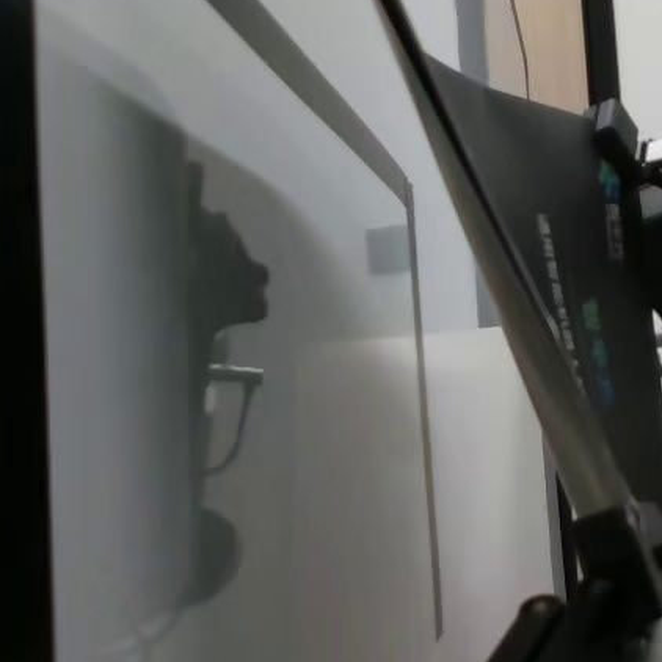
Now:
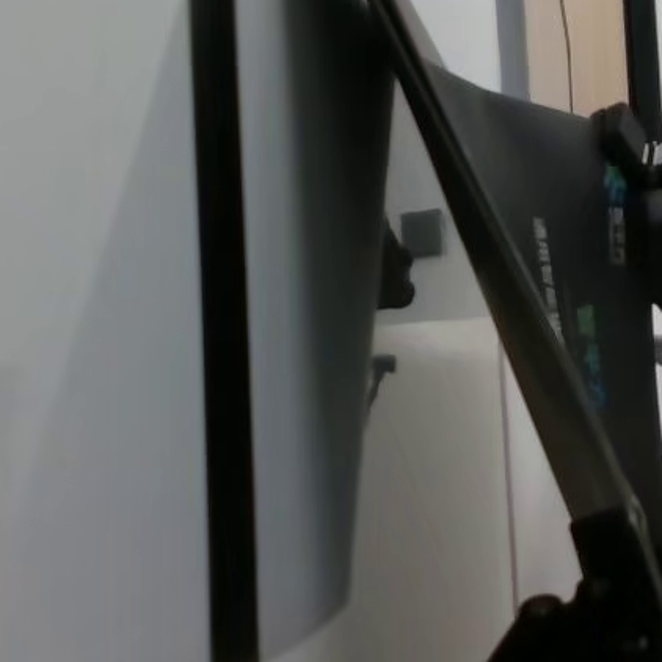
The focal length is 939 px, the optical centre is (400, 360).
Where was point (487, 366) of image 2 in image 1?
[405, 382]
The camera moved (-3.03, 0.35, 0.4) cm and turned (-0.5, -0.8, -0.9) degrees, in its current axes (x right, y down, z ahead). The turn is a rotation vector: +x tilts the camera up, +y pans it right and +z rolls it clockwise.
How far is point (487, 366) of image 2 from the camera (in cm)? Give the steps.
Match in image 1: (405, 382)
Lens distortion: small
With the camera's turn undone = (405, 382) rotated by (0.5, 0.8, 0.9) degrees = (418, 374)
Parallax in x = 418 - 487 = -69 px
Pixels from centre = 418 - 400 = 18 px
Depth = (focal length · move right - pixels from centre · move ahead) / parallax = (939 · (-3.03) - 18 · 0.4) / (-69) = (-2845.17 - 7.2) / (-69) = -2852.37 / (-69) = 41.3 cm
